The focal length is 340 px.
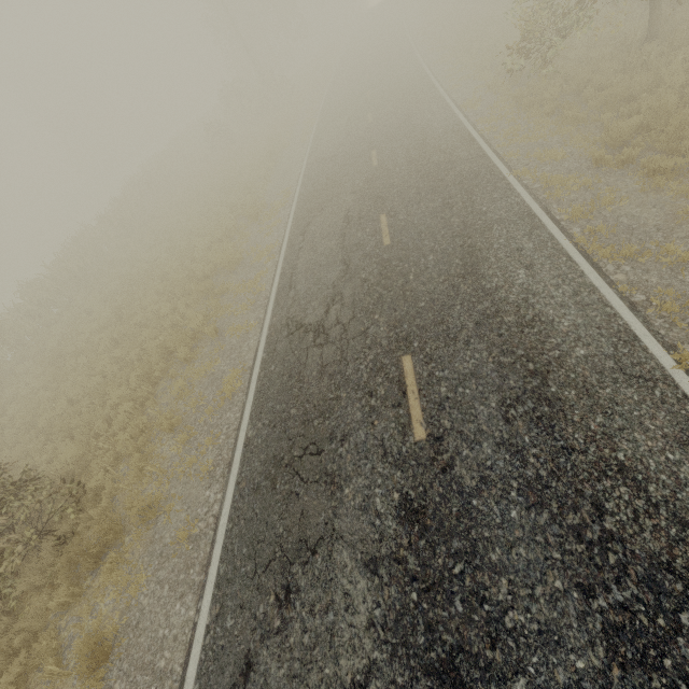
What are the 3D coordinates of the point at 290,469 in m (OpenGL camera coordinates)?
(-0.96, -2.21, -6.07)

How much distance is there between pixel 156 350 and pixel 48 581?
19.6ft

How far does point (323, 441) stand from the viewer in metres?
6.15

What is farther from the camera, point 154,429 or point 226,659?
point 154,429

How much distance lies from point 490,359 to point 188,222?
18.2 meters

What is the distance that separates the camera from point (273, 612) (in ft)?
15.5

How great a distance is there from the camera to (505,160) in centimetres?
1044

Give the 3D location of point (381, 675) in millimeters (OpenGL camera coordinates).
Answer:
(414, -3688, -3838)

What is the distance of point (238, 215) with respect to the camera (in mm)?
16703

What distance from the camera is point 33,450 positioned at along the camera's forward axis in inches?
375

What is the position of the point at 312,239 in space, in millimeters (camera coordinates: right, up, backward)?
(-1065, 3521, -11555)

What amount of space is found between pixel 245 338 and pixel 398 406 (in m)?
5.36

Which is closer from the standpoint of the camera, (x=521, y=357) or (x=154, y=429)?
(x=521, y=357)

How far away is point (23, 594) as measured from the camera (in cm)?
709

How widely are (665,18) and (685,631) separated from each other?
19165 millimetres

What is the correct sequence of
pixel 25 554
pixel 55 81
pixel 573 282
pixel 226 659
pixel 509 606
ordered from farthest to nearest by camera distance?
pixel 55 81 > pixel 25 554 > pixel 573 282 > pixel 226 659 > pixel 509 606

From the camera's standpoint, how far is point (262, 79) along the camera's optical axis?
102ft

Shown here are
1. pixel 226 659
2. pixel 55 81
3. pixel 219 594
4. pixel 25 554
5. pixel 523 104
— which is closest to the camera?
pixel 226 659

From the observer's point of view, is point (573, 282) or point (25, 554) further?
point (25, 554)
